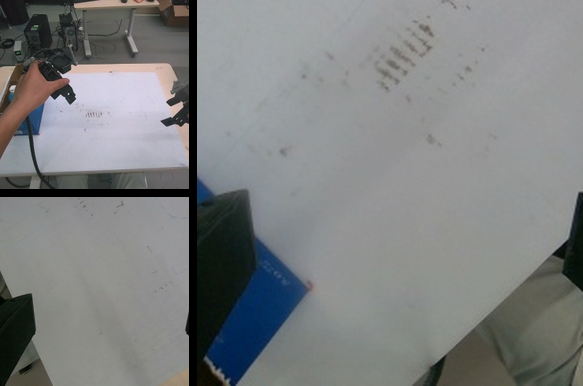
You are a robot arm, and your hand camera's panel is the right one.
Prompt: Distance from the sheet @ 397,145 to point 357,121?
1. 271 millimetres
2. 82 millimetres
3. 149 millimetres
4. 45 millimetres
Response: 4

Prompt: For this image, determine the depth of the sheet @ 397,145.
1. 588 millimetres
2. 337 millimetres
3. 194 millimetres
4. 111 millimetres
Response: 2

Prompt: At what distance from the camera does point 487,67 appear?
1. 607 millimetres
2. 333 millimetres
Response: 2

